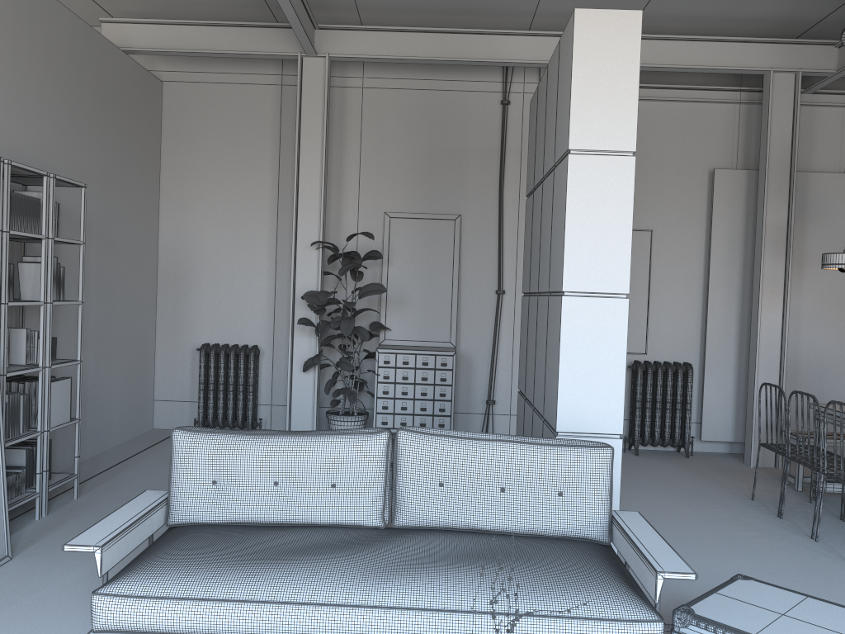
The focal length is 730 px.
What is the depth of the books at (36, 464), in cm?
510.1
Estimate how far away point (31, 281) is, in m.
4.836
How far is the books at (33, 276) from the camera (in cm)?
495.2
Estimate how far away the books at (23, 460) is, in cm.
495.4
